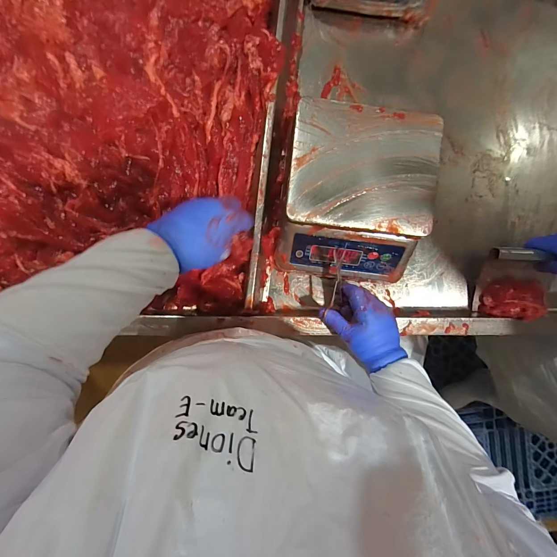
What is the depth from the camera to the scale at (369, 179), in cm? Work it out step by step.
Opposite edges: (374, 106), (349, 278)
Real size across the line of sight: about 29.1 cm
Apparent size = sqrt((374 - 349)^2 + (278 - 106)^2) = 174 px
Focal length: about 290 px
Distance = focal length * real size / apparent size = 290 * 29.1 / 174 = 48.5 cm
